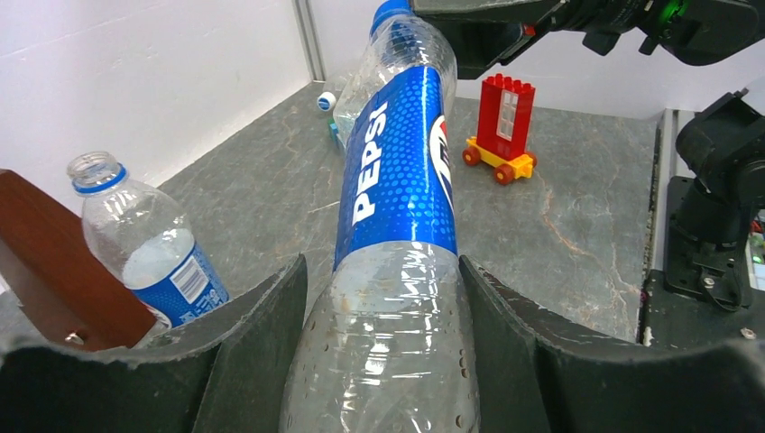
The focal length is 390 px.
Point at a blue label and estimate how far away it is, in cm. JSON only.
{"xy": [397, 179], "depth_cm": 13.6}
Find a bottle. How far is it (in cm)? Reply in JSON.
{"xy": [136, 227], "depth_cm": 26.5}
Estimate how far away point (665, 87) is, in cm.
62.6
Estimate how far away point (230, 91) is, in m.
0.760
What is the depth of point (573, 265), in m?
0.430
